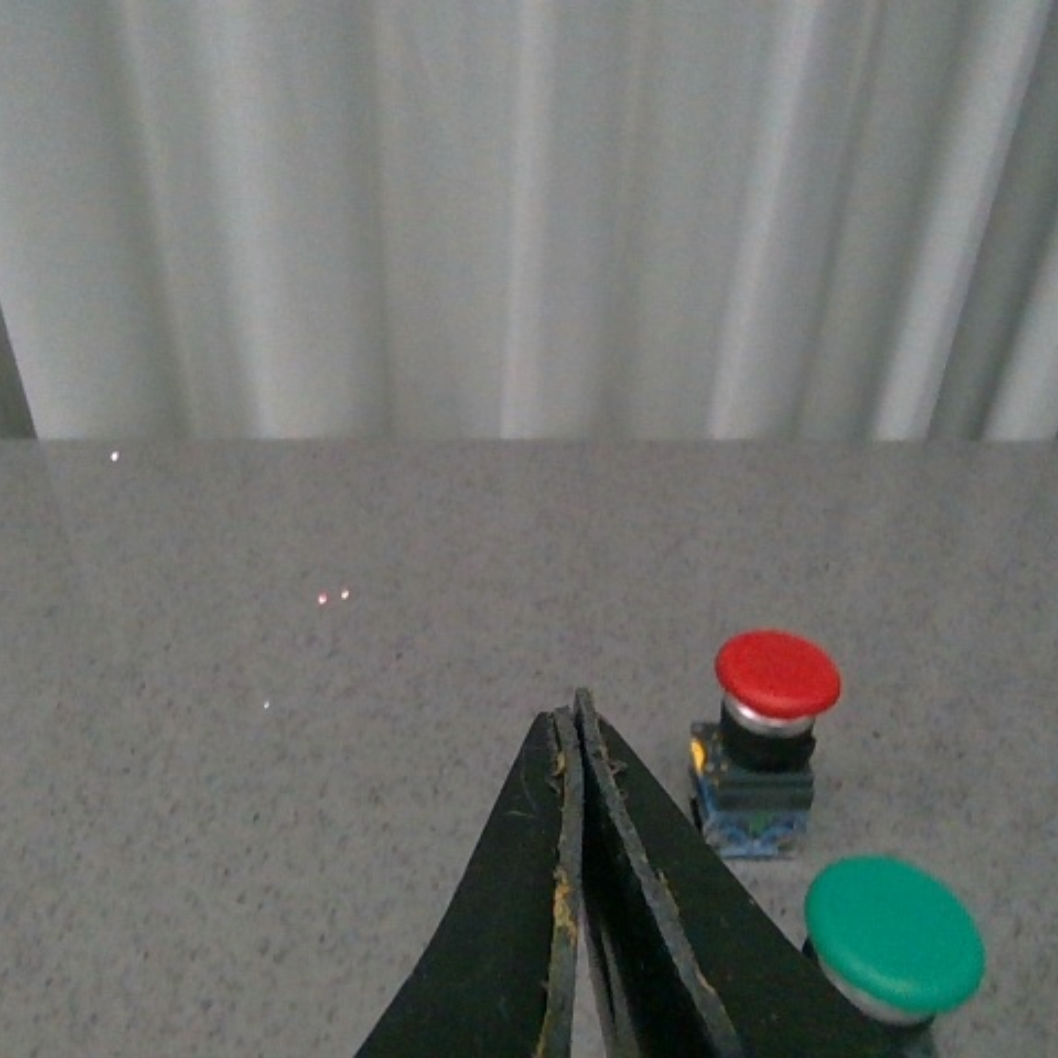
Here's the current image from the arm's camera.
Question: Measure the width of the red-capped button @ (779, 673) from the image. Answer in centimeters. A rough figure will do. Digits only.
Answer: 4

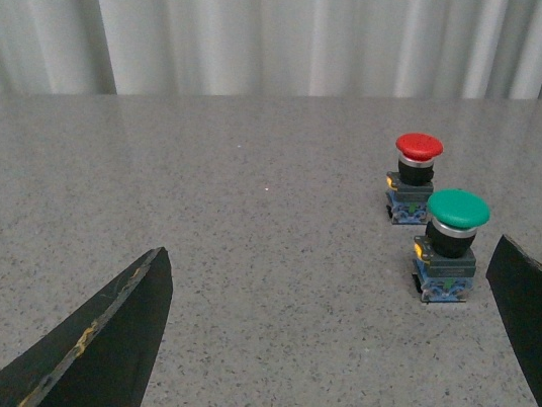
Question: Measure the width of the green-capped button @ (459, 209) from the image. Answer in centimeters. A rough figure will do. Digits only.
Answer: 4

